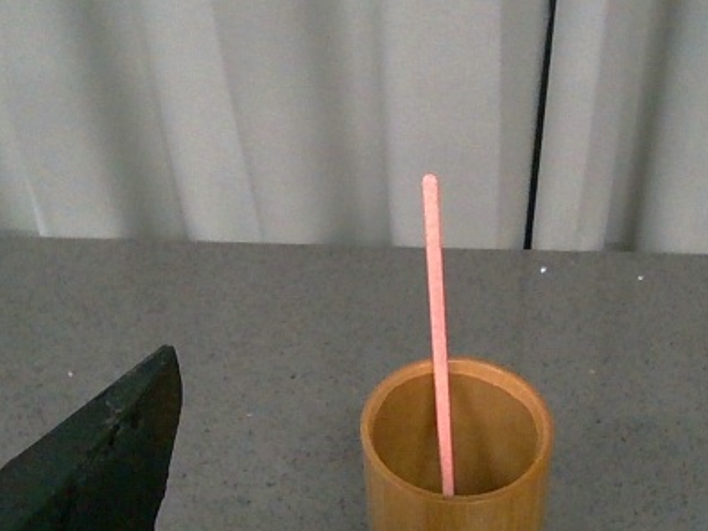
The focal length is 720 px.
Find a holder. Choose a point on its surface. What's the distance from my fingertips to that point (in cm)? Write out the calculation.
Where the fingertips would meet: pixel (458, 368), depth ≈ 10.0 cm
Holder: pixel (457, 522), depth ≈ 27.0 cm
Forward = object depth - fingertip depth = 27.0 - 10.0 = 17.0 cm
Right of the fingertips ≈ 1.3 cm
Down from the fingertips ≈ 9.7 cm
Straight-line distance = √(forward² + right² + down²) = √(17.0² + 1.3² + 9.7²) = 19.6 cm
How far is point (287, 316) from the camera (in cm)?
57.2
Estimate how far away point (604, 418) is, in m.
0.472
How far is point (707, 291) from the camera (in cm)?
59.3
